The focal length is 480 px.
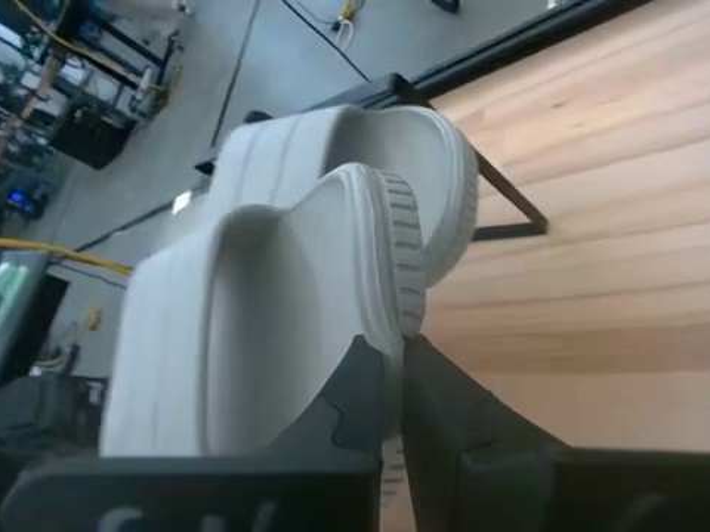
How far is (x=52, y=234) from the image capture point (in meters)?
4.792

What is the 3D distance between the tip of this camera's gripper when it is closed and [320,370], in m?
0.022

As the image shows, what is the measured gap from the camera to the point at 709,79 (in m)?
0.305

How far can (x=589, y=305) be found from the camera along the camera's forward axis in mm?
304

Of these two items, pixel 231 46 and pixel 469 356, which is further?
pixel 231 46

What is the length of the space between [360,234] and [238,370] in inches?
2.18

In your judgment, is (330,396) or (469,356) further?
(469,356)

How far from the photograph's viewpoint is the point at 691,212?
0.284 meters

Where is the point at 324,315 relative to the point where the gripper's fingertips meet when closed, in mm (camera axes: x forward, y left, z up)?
(12, 16, 7)

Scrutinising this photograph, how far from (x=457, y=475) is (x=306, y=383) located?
0.066 m

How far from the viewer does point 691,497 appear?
0.118 feet

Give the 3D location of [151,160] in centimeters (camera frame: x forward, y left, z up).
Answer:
(382.3, 164.6, 85.4)

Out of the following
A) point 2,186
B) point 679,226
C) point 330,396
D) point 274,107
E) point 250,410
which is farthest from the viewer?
point 2,186

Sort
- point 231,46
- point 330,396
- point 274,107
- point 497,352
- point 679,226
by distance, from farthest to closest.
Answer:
1. point 231,46
2. point 274,107
3. point 497,352
4. point 679,226
5. point 330,396

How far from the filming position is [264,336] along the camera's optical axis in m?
0.140

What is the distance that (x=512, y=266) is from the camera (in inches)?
13.83

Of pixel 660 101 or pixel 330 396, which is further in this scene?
pixel 660 101

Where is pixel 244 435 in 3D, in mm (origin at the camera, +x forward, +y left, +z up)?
(127, 30, -45)

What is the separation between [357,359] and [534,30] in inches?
16.03

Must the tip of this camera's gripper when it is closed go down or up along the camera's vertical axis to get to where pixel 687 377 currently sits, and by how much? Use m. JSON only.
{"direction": "down", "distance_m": 0.041}

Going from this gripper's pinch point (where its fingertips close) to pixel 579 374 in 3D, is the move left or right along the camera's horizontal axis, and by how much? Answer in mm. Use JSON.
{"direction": "right", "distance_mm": 129}

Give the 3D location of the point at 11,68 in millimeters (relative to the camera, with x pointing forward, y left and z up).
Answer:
(3966, 2922, 1678)

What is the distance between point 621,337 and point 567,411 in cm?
5.5

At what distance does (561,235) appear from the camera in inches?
13.15

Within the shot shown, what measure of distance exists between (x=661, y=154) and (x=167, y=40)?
4.840 meters

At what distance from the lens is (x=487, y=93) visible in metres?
0.430

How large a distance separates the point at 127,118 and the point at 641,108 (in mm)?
4753
